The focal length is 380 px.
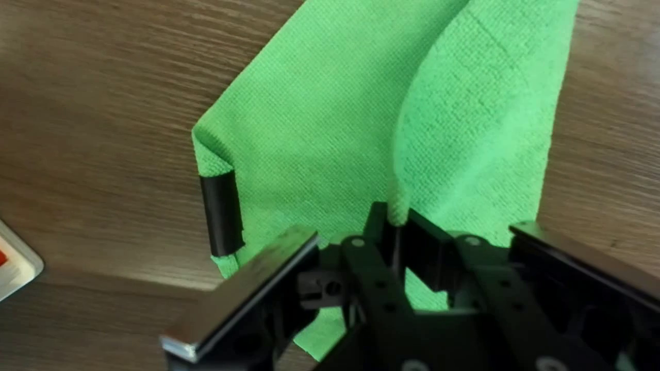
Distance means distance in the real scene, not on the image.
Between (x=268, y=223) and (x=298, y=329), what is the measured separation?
0.13 meters

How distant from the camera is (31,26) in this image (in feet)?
0.63

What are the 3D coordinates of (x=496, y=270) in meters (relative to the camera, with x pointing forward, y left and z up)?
(0.106, -0.046, -0.023)

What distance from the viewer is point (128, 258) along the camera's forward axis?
0.788 ft

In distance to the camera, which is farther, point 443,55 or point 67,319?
point 67,319

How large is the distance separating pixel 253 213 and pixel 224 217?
0.02 meters

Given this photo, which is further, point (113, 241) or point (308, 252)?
point (113, 241)

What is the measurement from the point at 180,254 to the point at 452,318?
19.8 cm

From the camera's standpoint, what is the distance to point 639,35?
0.21m

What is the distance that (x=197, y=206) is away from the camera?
0.756 feet

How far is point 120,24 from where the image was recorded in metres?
0.20

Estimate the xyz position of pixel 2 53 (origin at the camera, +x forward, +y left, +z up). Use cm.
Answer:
(19.6, 17.1, 6.9)

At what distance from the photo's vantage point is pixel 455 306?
0.377ft

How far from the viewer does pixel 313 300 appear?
0.320 feet

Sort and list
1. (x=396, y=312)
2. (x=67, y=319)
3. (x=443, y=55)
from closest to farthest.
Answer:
(x=396, y=312) → (x=443, y=55) → (x=67, y=319)

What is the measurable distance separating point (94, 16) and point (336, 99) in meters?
0.13

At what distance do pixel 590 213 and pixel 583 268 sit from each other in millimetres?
166

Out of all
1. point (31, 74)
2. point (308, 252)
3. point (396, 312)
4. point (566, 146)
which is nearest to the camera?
point (396, 312)

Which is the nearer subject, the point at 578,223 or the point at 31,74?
the point at 31,74

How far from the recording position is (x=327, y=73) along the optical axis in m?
0.20

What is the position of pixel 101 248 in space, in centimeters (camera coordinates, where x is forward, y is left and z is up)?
(23.7, 14.4, -3.8)

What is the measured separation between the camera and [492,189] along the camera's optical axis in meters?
0.20

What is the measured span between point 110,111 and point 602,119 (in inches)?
11.07
